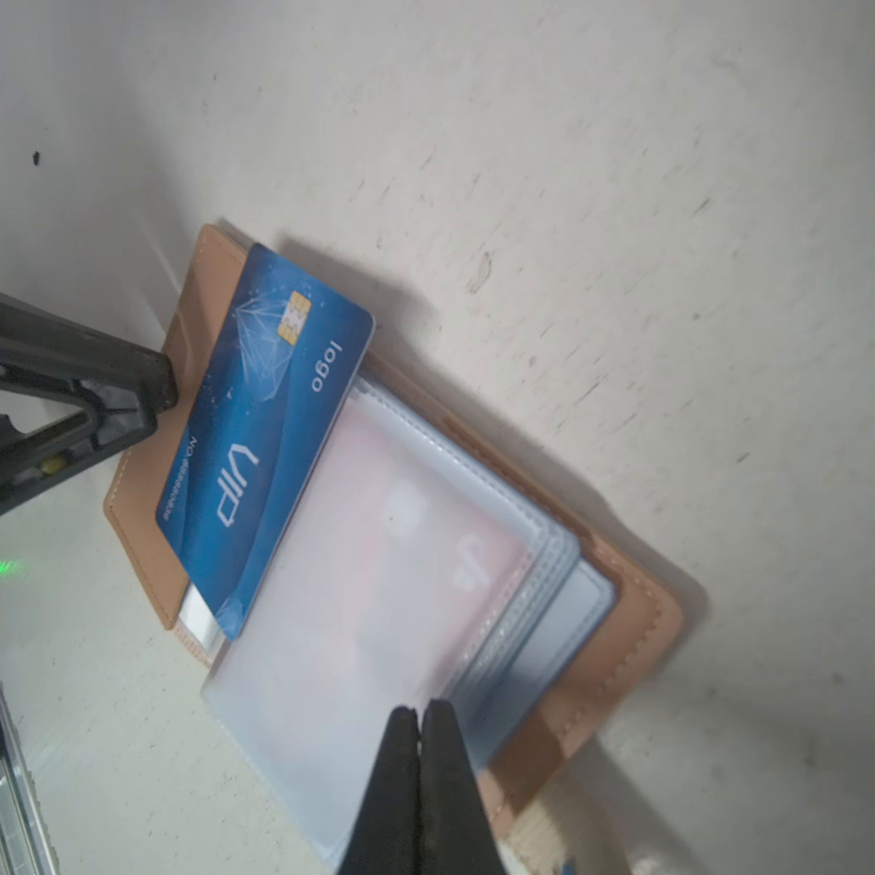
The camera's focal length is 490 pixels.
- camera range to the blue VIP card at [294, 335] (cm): 11.2
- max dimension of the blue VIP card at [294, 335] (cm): 8.2
